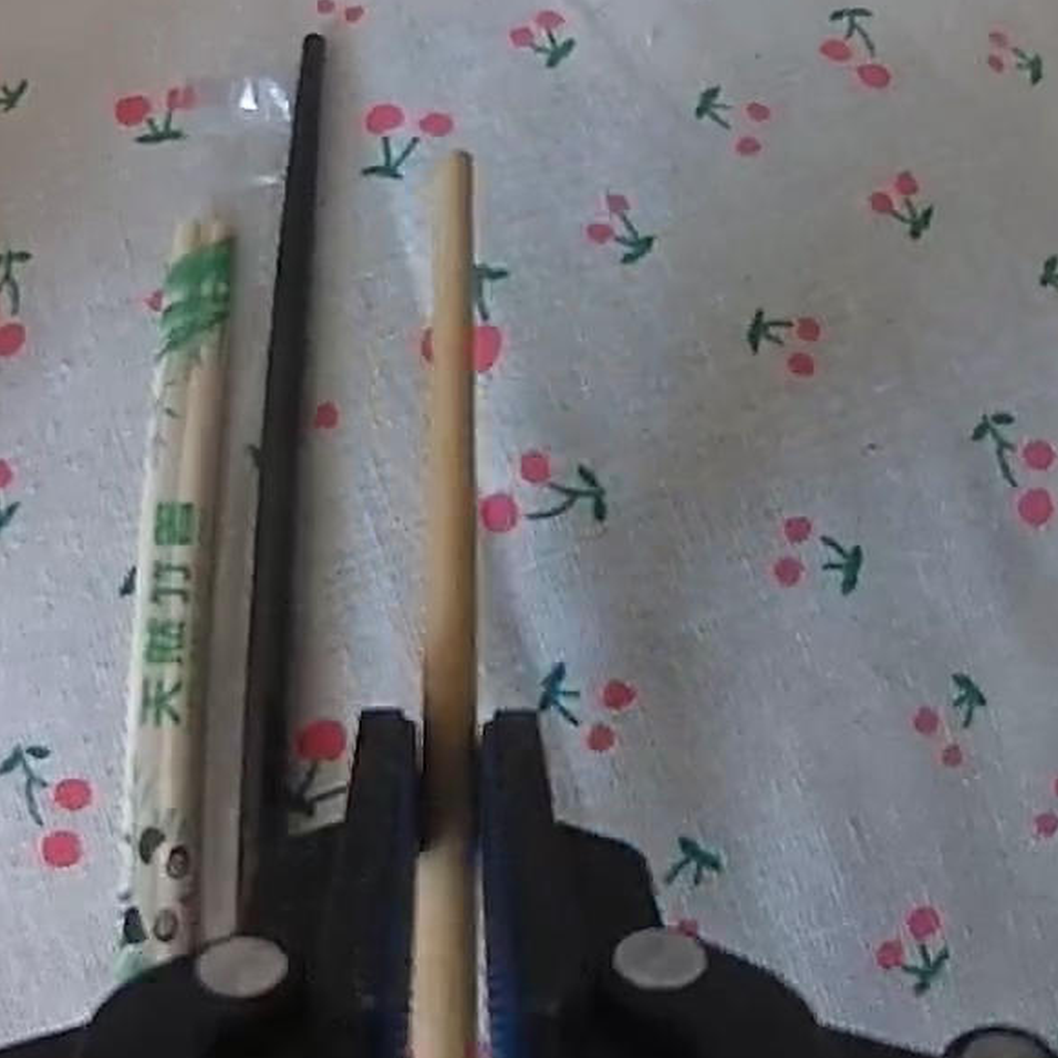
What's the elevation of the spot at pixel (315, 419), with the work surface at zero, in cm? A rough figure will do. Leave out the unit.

0

